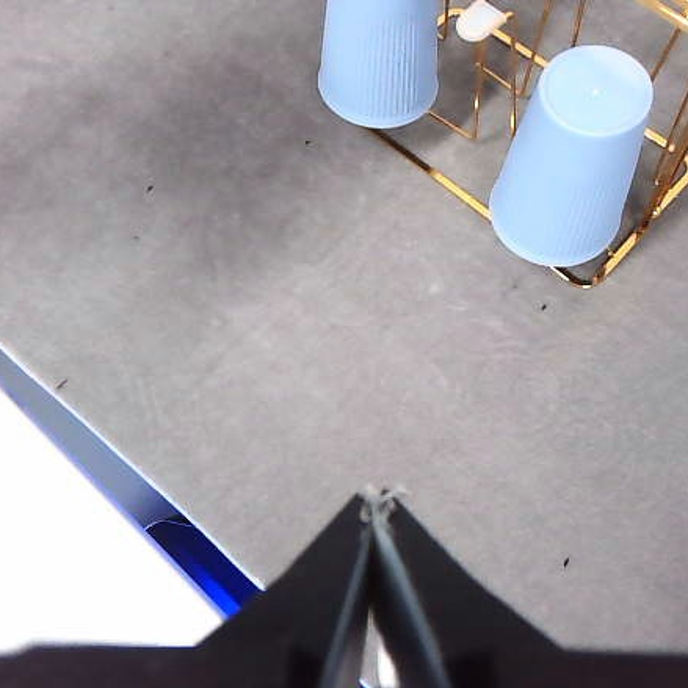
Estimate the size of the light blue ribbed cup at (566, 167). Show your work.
Actual size ~ 12.4 cm
Opposite edges: (541, 264), (599, 46)
Size in pixels = sqrt((599 - 541)**2 + (264 - 46)**2) = 226 px
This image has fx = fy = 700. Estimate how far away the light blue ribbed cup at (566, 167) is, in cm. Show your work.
Distance = focal length * actual size / size in pixels = 700 * 12.4 / 226 = 38.4 cm
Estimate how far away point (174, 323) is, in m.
0.485
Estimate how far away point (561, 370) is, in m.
0.459
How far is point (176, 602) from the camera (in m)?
0.430
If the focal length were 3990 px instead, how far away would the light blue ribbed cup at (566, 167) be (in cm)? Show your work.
Distance = focal length * actual size / size in pixels = 3990 * 12.4 / 226 = 218.9 cm
